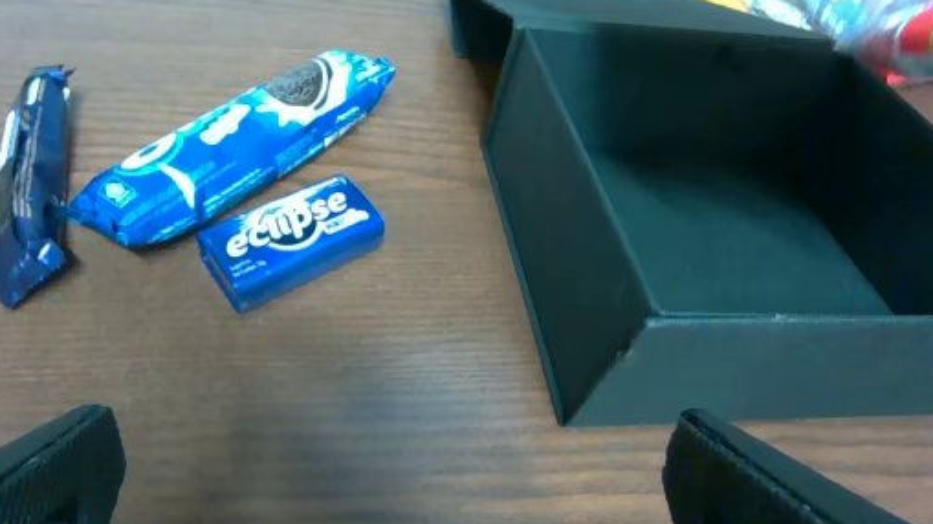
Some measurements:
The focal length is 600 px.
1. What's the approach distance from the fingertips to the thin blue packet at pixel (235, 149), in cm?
19.7 centimetres
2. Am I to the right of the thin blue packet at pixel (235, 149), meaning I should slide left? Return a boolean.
true
